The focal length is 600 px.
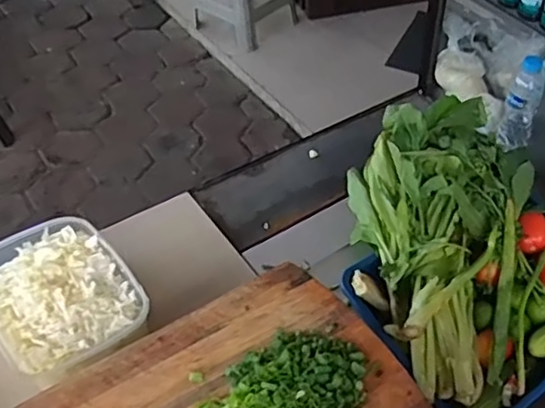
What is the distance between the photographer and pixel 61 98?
2.667 m

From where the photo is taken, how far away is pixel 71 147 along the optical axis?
247.2 centimetres

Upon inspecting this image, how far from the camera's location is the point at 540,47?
39.61 inches

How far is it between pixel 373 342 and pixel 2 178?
6.785 feet

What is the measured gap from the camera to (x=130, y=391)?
1.938ft

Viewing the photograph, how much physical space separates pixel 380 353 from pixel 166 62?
247.6 centimetres

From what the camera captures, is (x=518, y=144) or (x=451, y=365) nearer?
(x=451, y=365)

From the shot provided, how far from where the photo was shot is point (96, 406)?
1.911 ft

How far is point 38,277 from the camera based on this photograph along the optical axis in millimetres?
777

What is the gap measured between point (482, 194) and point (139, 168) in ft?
5.812

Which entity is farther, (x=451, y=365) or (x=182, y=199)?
(x=182, y=199)

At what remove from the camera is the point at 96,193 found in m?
2.296

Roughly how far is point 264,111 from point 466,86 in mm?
1560

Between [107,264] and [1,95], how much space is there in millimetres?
2105

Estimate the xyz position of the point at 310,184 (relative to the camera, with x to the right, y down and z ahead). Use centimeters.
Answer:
(6.7, -3.2, 97.3)

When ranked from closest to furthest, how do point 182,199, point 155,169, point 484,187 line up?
point 484,187 < point 182,199 < point 155,169

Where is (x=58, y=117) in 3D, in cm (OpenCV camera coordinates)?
(-79.3, -34.0, 259.6)

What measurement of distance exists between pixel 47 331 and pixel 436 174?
0.491 meters

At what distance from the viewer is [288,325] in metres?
0.621

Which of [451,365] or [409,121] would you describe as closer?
[451,365]

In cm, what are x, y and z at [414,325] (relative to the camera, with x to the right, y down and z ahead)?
(15.6, 13.3, 64.1)

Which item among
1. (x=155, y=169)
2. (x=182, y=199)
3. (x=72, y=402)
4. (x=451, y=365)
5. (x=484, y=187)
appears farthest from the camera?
(x=155, y=169)

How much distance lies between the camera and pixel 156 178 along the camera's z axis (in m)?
2.333
